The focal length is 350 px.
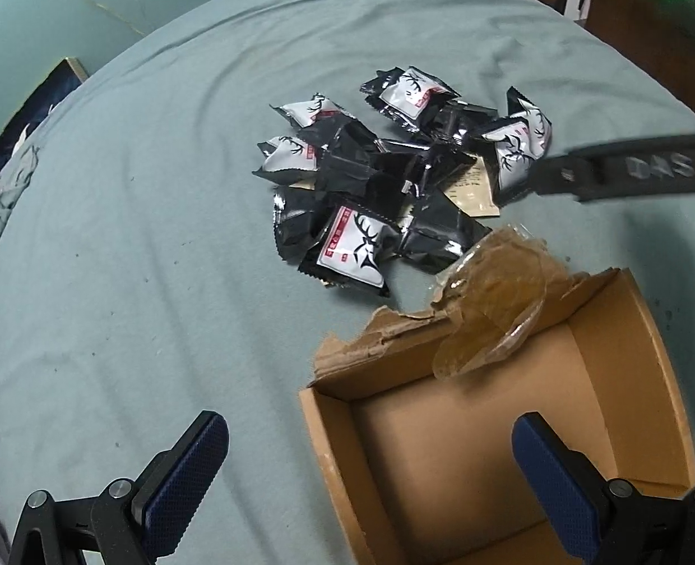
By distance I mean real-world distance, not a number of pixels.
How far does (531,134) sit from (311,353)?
0.243 meters

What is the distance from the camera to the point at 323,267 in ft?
0.701

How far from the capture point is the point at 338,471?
12.8 centimetres

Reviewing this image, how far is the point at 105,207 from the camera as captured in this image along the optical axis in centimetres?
32.8

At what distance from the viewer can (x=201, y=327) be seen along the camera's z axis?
242 mm

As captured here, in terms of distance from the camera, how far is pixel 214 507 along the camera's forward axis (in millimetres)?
188

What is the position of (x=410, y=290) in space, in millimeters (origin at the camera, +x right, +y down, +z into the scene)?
(42, 5, 230)

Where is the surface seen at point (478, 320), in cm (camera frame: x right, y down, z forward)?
(5.7, 1.6, 14.3)

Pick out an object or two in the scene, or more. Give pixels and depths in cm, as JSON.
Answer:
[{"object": "grey-green sheet", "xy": [123, 267], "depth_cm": 28.2}, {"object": "cardboard box", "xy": [650, 357], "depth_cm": 12.4}]

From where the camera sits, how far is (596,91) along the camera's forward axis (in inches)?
10.99

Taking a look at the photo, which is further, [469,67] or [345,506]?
[469,67]

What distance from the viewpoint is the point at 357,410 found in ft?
0.680

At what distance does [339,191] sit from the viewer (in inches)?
9.51

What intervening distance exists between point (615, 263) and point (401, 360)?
194mm

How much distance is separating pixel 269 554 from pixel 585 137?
0.435 meters

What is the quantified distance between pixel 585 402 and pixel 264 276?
24.3 centimetres

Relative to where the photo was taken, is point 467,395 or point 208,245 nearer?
point 467,395

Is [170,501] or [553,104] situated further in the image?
[553,104]
